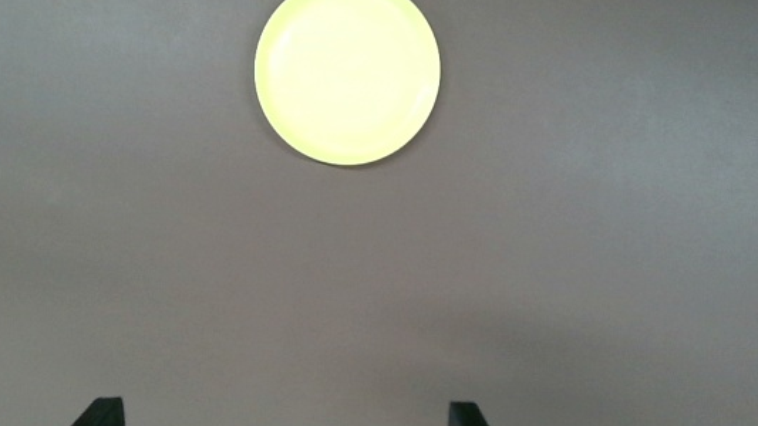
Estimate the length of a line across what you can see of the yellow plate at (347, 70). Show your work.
Real size ≈ 18.6 cm
Edge pixels: (255, 71), (440, 71)
Size in the image = 440 − 255 = 185 px
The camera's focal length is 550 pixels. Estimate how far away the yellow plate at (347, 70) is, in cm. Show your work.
Depth = focal length × real size / size in the image = 550 × 18.6 / 185 = 55.3 cm
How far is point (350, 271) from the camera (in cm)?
58.8
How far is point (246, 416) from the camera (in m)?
0.61
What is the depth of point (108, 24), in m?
0.56
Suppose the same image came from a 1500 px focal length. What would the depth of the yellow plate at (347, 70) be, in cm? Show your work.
Depth = focal length × real size / size in the image = 1500 × 18.6 / 185 = 150.8 cm
